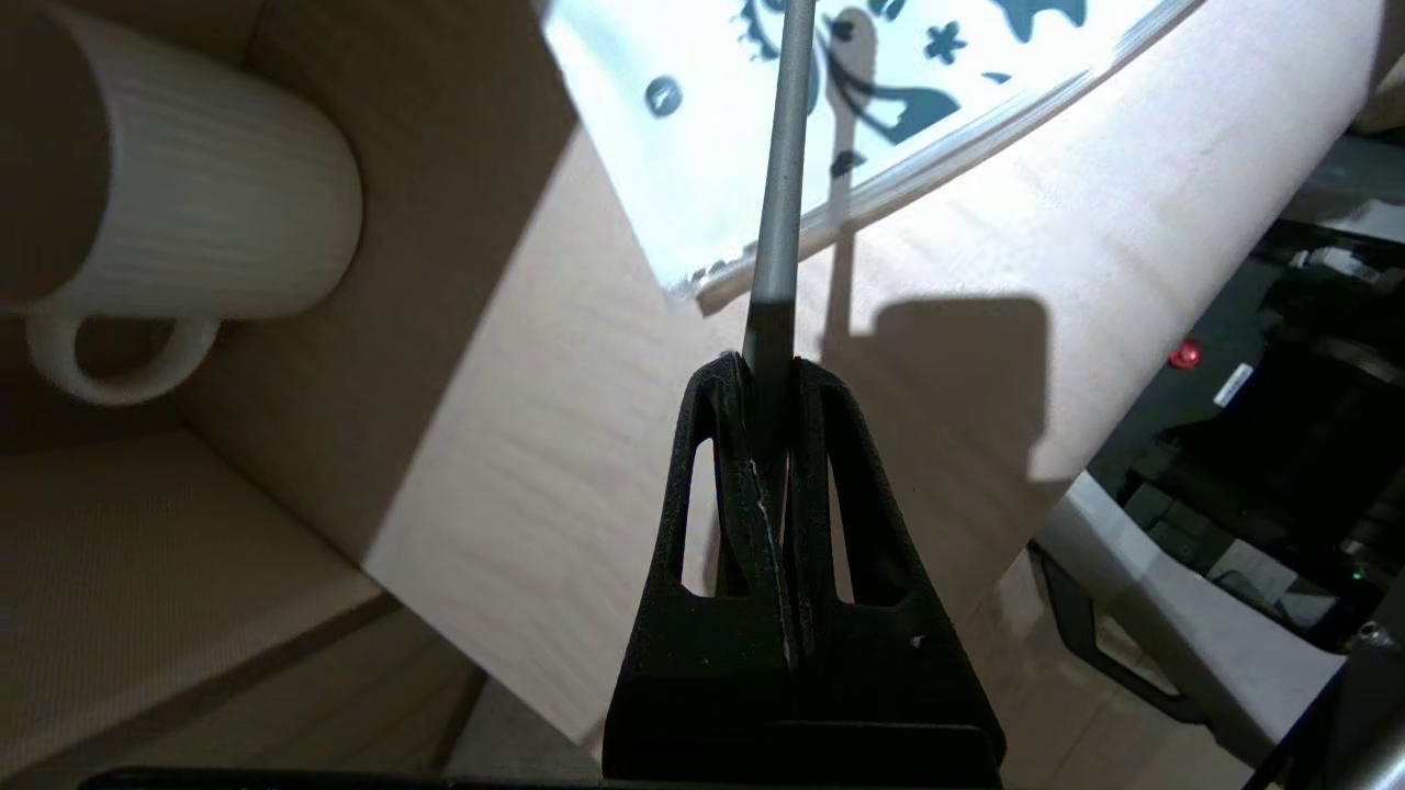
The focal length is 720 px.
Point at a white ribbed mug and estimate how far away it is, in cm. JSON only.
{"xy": [187, 207], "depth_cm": 20.9}
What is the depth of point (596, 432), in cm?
25.8
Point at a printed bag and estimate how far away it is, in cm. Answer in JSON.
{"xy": [704, 142], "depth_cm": 23.7}
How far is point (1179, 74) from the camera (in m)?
0.198
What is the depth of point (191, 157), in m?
0.207
